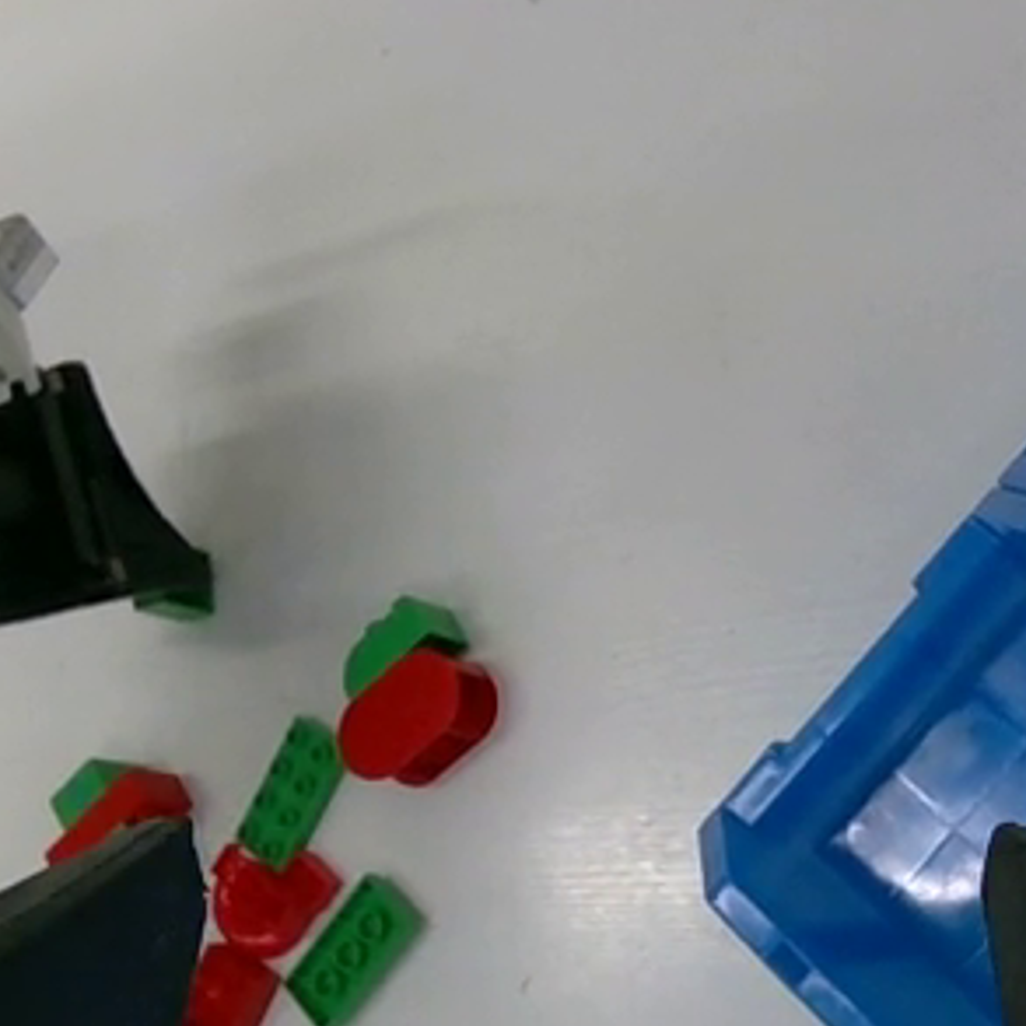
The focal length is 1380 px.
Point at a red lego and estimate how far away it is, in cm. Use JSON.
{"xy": [264, 908], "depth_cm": 59.1}
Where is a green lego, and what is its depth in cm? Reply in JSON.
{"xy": [372, 933], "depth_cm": 57.5}
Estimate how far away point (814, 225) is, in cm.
54.8
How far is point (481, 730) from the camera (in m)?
0.567
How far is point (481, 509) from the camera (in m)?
0.594
